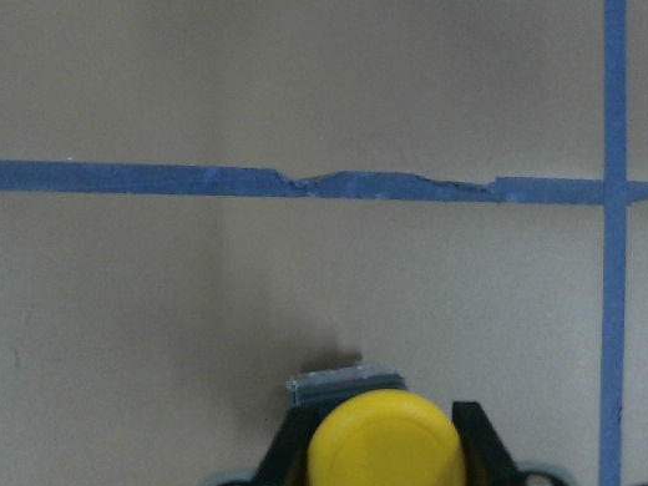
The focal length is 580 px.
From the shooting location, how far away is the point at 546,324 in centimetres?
22.3

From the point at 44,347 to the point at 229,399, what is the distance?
6.4 centimetres

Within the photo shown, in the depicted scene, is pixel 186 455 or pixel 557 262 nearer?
pixel 186 455

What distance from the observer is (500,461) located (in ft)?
0.41

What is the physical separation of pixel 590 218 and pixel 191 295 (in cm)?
15.4

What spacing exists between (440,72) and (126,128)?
11.3 cm

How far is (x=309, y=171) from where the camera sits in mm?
206

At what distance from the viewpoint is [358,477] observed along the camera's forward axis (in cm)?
13.5

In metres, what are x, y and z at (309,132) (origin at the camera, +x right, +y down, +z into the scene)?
(-0.005, -0.039, 0.205)

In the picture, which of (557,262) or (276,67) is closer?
(276,67)

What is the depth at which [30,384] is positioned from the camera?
193 millimetres

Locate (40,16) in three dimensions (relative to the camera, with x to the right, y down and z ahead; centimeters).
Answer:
(-9.3, -7.4, 18.9)

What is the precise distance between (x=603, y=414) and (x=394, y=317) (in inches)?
3.76

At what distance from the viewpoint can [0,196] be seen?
19.0 cm

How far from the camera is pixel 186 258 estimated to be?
200 millimetres

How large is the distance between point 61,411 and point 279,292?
8.2 cm

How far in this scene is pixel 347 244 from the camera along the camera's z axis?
209mm

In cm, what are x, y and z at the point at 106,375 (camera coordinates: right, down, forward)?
(-7.3, 4.4, 19.7)

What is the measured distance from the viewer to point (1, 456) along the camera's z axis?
19.3 cm

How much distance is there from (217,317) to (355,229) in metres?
0.06
